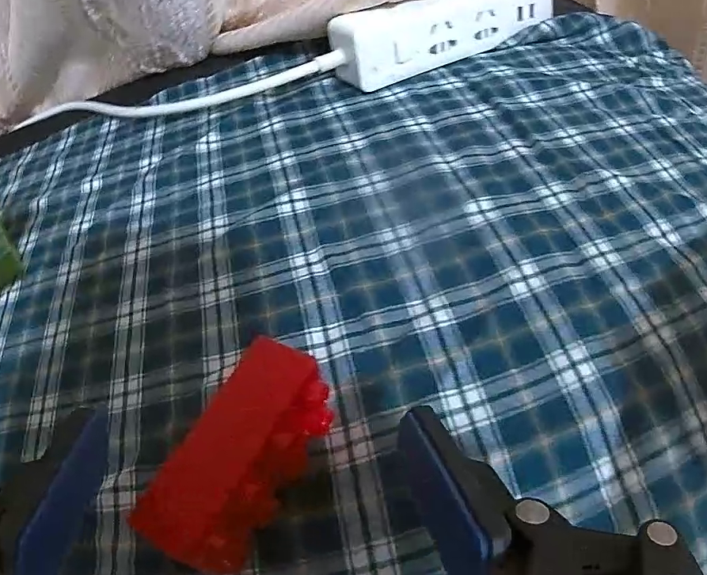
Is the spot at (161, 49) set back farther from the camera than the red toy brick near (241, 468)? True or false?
True
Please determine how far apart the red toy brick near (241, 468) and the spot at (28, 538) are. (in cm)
About 5.5 cm, straight-line.
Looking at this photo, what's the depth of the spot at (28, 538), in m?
0.059 m or so.
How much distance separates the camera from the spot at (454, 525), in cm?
I'd say 8.2 cm.
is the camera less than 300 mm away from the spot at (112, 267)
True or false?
True
